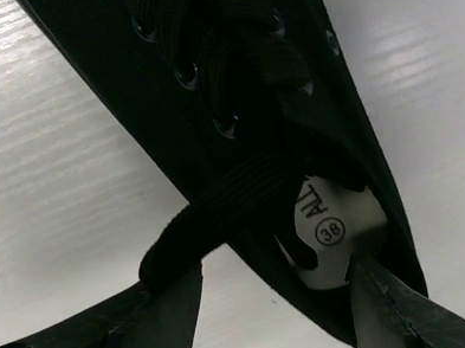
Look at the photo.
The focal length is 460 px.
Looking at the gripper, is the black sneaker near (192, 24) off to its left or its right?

My answer: left.

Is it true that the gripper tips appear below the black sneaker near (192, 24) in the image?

Yes.

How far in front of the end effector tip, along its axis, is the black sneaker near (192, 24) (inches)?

1.3 inches.

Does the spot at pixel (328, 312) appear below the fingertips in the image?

Yes.

